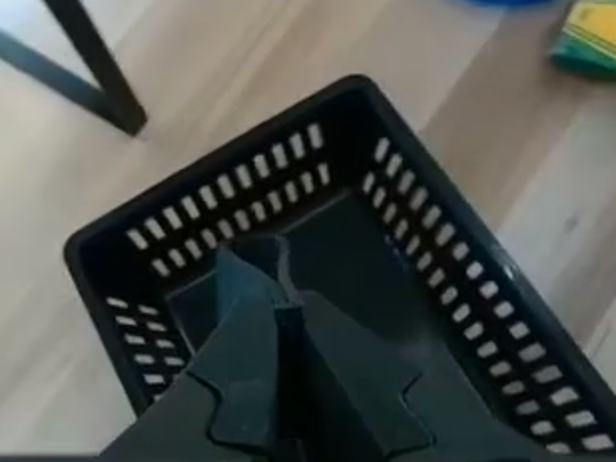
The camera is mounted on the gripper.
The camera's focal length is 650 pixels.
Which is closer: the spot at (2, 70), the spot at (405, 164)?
The spot at (405, 164)
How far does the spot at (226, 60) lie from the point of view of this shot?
About 11.0 inches
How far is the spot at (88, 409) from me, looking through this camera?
About 9.2 inches
